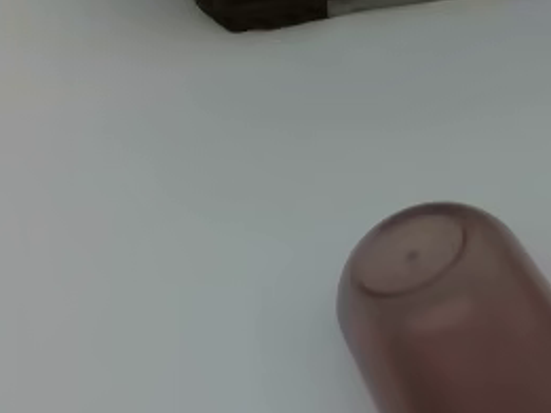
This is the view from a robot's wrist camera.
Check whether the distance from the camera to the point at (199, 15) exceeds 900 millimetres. Nope
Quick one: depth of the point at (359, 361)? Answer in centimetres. 37.5 centimetres
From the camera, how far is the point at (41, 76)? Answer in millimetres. 502 millimetres
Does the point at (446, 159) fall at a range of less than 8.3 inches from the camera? Nope
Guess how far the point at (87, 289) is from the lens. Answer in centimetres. 43.1 centimetres
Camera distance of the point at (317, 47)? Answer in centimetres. 50.1 centimetres
